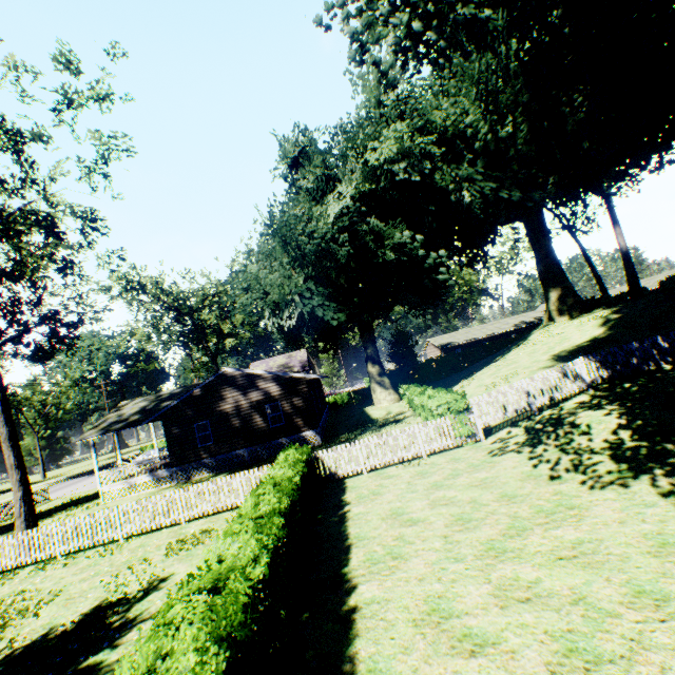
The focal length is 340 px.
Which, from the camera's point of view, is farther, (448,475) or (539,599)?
(448,475)

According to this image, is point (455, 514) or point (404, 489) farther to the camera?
point (404, 489)

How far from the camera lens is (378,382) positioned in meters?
32.0

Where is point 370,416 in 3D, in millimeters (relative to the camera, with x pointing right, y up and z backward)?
(2856, -6755, -29016)

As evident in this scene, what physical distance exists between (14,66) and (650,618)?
21692 millimetres

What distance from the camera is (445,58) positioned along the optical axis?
6.61m

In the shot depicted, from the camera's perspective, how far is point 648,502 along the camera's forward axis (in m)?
6.88

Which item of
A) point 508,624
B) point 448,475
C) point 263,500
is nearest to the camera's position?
point 508,624

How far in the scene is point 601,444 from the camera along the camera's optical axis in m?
10.4

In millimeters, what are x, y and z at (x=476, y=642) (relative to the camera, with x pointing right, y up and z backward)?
(1942, -4276, -4727)

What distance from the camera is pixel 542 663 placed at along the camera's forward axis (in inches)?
165

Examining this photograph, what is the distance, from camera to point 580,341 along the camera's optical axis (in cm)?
2248

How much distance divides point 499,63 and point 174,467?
25.7m

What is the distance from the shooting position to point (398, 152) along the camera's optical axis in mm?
22438

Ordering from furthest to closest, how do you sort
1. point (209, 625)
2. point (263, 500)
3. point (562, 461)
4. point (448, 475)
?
point (448, 475) > point (562, 461) > point (263, 500) > point (209, 625)

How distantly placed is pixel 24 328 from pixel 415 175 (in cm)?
2319

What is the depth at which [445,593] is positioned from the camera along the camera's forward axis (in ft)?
19.2

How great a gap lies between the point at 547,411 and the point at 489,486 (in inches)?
251

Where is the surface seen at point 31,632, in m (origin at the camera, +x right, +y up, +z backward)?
(-7.51, -7.23, -8.27)

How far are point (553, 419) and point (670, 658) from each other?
10.4 metres

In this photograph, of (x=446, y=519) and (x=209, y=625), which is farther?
(x=446, y=519)

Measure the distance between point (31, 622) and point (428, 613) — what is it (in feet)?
34.1

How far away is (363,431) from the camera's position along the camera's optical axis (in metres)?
23.5
